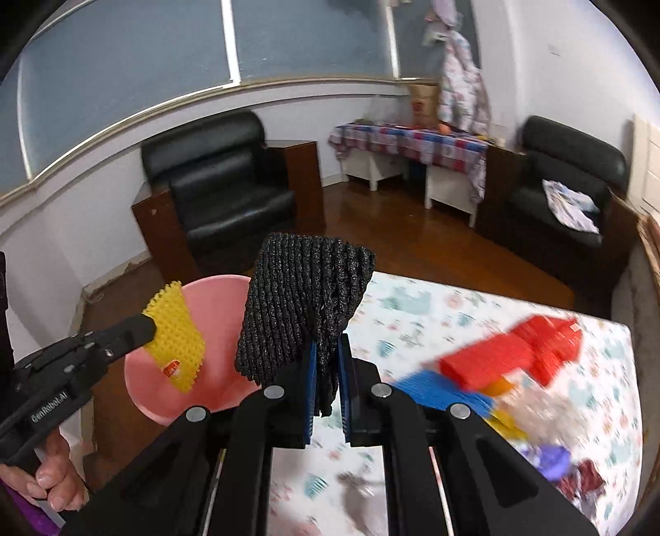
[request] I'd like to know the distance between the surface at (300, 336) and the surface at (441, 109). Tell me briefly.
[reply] Measured in 3D, the distance from the surface at (300, 336) to the surface at (441, 109) is 1.779 m.
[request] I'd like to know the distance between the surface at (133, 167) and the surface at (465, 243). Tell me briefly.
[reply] Measured in 3D, the distance from the surface at (133, 167) to the surface at (465, 243) is 2.049 m.
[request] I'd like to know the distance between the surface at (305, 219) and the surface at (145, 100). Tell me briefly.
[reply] Measured in 3D, the distance from the surface at (305, 219) to the surface at (145, 100) is 1.314 m.
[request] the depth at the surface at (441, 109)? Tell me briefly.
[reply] Looking through the camera, the surface at (441, 109) is about 1.260 m away.
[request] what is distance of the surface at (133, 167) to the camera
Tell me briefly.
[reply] Along the camera's viewing axis, the surface at (133, 167) is 1.137 m out.
